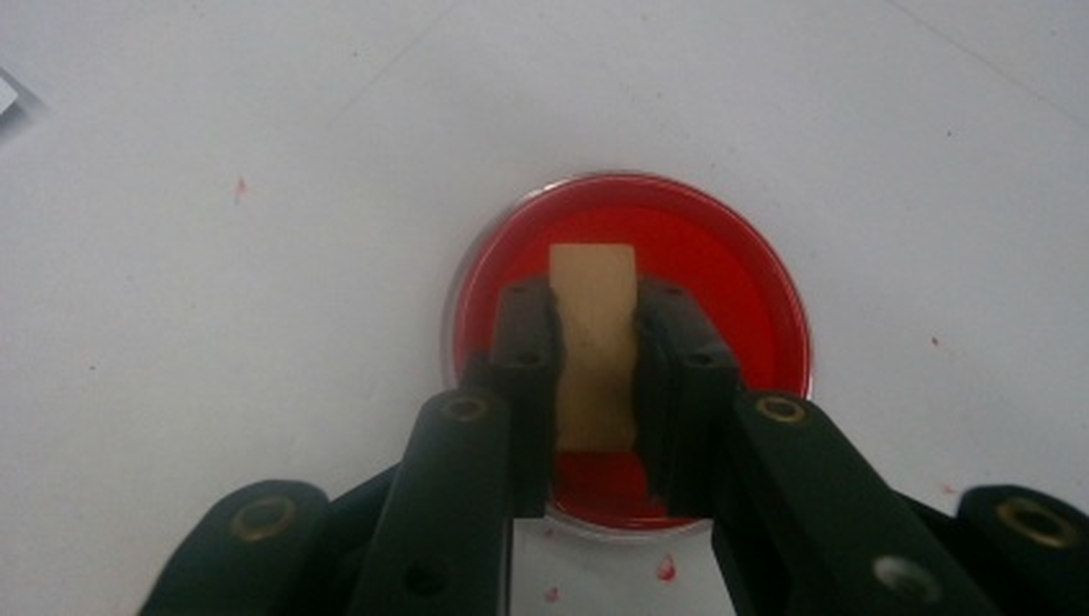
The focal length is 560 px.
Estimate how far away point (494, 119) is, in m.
0.142
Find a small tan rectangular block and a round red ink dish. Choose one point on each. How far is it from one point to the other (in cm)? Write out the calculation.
Small tan rectangular block: at (592, 268), depth ≈ 9.5 cm
Round red ink dish: at (702, 250), depth ≈ 12.4 cm
Offset in the image plane ≈ 2.8 cm
Depth offset = 12.4 - 9.5 = 2.9 cm
Distance = √(offset in the image plane² + depth offset²) = √(2.8² + 2.9²) = 4.0 cm
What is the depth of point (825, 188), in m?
0.146
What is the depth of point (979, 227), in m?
0.148
